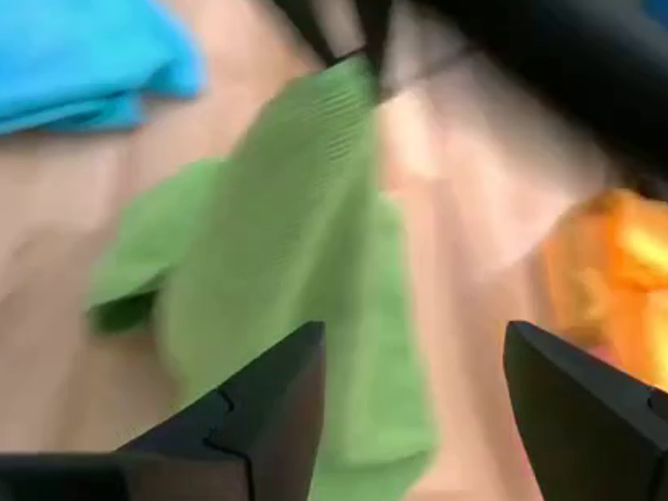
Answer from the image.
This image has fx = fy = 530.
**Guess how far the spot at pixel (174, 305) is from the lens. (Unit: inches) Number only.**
8.6

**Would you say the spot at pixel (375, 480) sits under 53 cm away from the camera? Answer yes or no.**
yes

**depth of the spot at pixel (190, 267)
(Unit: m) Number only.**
0.203

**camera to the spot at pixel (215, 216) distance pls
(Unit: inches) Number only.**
7.3

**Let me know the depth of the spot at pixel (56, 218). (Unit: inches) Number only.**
13.6

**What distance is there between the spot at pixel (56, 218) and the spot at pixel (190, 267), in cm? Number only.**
18.7

